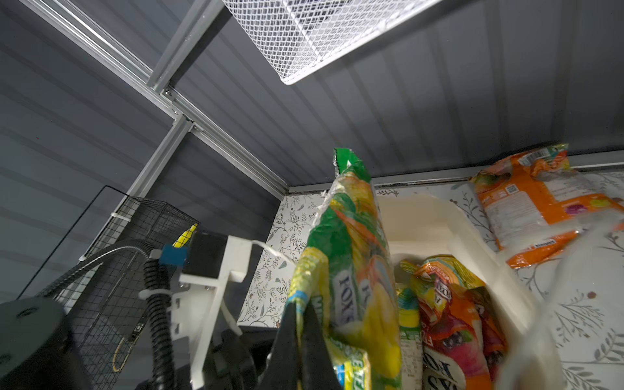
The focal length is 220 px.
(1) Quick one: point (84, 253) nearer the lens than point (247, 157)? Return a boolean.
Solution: True
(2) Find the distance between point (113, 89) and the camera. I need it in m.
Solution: About 0.483 metres
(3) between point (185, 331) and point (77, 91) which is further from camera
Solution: Point (77, 91)
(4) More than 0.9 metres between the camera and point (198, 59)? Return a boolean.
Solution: False
